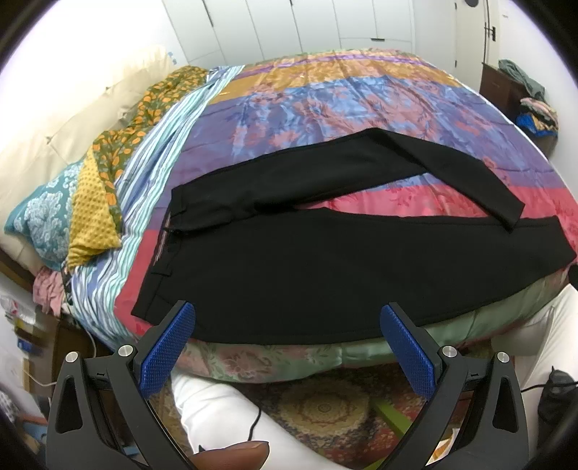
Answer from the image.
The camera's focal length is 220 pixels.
So how far is the multicoloured floral satin bedspread near column 325, row 98 from point column 271, row 306, in centimetres? Reply in plain English.
The distance of the multicoloured floral satin bedspread near column 325, row 98 from point column 271, row 306 is about 70.1 cm.

Which object lies further away from the lens, point column 381, row 291 or the multicoloured floral satin bedspread near column 325, row 98? Reply in plain English.
Of point column 381, row 291 and the multicoloured floral satin bedspread near column 325, row 98, the more remote from the camera is the multicoloured floral satin bedspread near column 325, row 98.

Is it point column 343, row 82 or point column 217, row 382 that's farther from the camera? Reply in plain English.
Between point column 217, row 382 and point column 343, row 82, the one that lies farther from the camera is point column 343, row 82.

